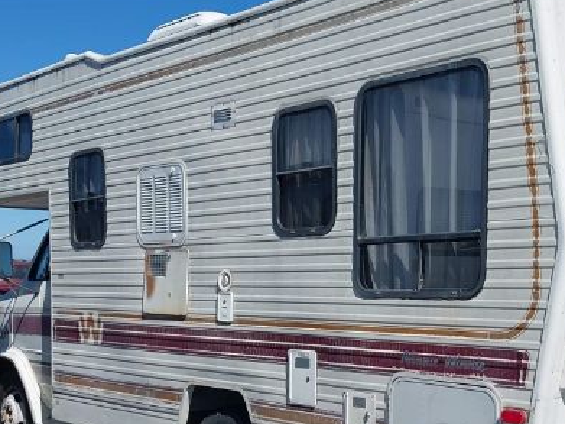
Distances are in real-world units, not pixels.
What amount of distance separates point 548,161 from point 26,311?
545 centimetres

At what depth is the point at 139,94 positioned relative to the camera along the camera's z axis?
7.27 meters

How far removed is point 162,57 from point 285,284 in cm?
198

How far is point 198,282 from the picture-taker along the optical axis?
660 centimetres

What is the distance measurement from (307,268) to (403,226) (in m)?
0.75

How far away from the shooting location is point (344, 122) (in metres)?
5.61

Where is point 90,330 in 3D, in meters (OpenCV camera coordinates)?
(-1.38, 0.85, 7.68)

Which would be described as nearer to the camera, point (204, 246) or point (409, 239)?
point (409, 239)

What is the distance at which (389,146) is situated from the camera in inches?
212

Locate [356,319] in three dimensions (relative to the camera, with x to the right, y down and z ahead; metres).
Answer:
(0.38, 0.55, 5.41)

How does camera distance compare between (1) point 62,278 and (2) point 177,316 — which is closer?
(2) point 177,316

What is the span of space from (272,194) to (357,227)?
0.78 m

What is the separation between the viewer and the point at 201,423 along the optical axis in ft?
21.9

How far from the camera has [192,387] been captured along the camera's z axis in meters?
6.65

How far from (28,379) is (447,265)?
15.8 feet

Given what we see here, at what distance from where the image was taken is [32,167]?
28.0ft

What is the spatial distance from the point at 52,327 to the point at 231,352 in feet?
7.84

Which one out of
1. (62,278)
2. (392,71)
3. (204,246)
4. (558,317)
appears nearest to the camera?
(558,317)

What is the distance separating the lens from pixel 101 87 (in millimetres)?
7681

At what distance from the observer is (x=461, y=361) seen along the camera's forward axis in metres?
4.79

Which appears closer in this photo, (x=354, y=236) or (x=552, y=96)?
(x=552, y=96)

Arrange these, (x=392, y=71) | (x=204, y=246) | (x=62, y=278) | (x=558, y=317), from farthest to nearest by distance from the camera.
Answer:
(x=62, y=278) → (x=204, y=246) → (x=392, y=71) → (x=558, y=317)

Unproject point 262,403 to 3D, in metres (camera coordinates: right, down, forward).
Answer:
(-0.12, 1.09, 6.03)
